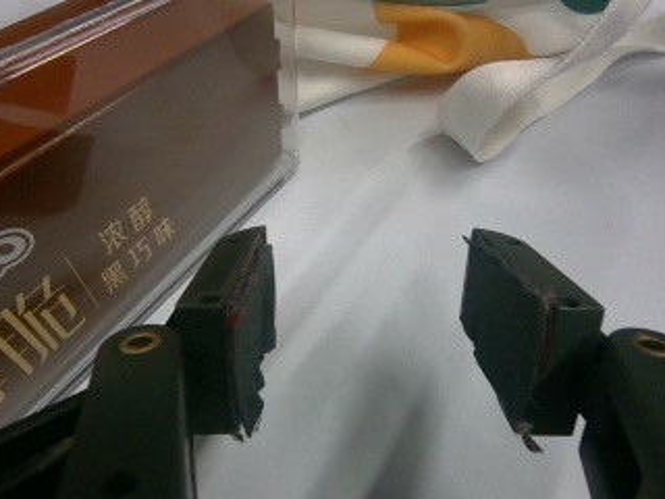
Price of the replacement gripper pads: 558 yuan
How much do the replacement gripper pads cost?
558 yuan
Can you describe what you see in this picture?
My two dark gripper fingers are open above a white surface, with a brown package in a clear cover on the left and a white, orange and green fabric item with a white strap at the top.
Does the camera see the point near (518,84) at a greater distance than the point near (42,208)? (yes/no)
yes
Estimate how far from the lens the surface at (366,356) is.
Estimated at 4.9in.
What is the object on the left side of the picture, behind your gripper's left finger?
It is a brown box with a clear plastic cover and gold Chinese lettering.
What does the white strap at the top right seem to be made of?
It seems to be made of woven fabric.
